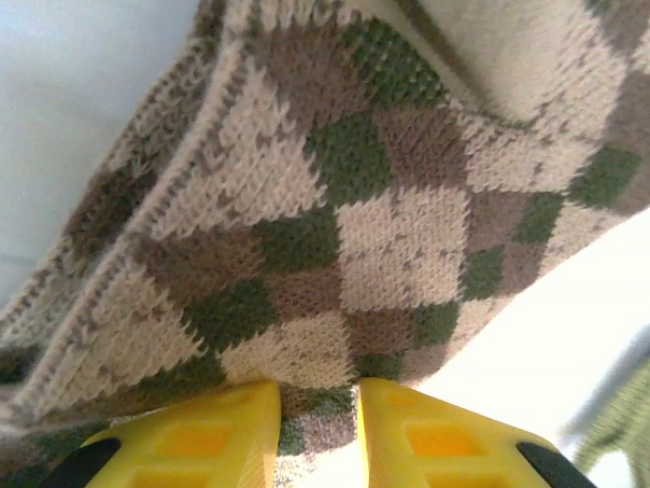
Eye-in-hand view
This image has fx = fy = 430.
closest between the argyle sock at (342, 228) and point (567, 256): argyle sock at (342, 228)
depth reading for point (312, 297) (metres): 0.074
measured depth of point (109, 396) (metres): 0.062
